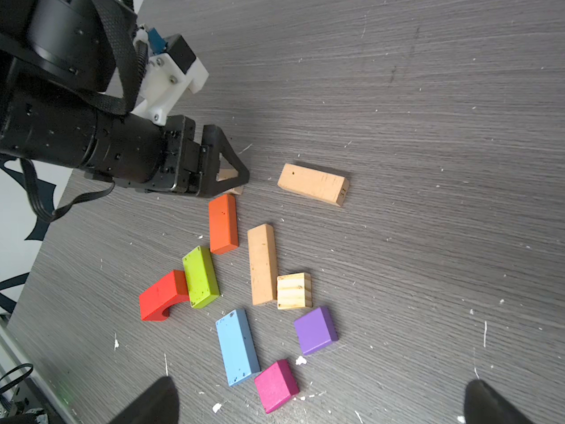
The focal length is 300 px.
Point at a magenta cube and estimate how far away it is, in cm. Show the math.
Pixel: (275, 382)
Opposite edges: (258, 393), (294, 378)
Apparent size = √((294 − 258)² + (393 − 378)²) = 39 px
Real size ≈ 3.3 cm
Depth = focal length × real size ÷ apparent size = 300 × 3.3 ÷ 39 = 25.4 cm
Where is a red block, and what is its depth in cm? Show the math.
Pixel: (168, 293)
Opposite edges: (141, 315), (186, 282)
Apparent size = √((186 − 141)² + (315 − 282)²) = 56 px
Real size ≈ 6.4 cm
Depth = focal length × real size ÷ apparent size = 300 × 6.4 ÷ 56 = 34.3 cm
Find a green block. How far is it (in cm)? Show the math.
Pixel: (203, 291)
Opposite edges: (194, 248), (206, 305)
Apparent size = √((206 − 194)² + (305 − 248)²) = 58 px
Real size ≈ 6.3 cm
Depth = focal length × real size ÷ apparent size = 300 × 6.3 ÷ 58 = 32.6 cm
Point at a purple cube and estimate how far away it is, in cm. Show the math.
Pixel: (314, 326)
Opposite edges: (299, 338), (332, 321)
Apparent size = √((332 − 299)² + (338 − 321)²) = 37 px
Real size ≈ 3.2 cm
Depth = focal length × real size ÷ apparent size = 300 × 3.2 ÷ 37 = 25.9 cm
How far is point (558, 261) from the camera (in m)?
0.206
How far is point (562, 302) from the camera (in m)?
0.199
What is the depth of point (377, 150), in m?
0.292
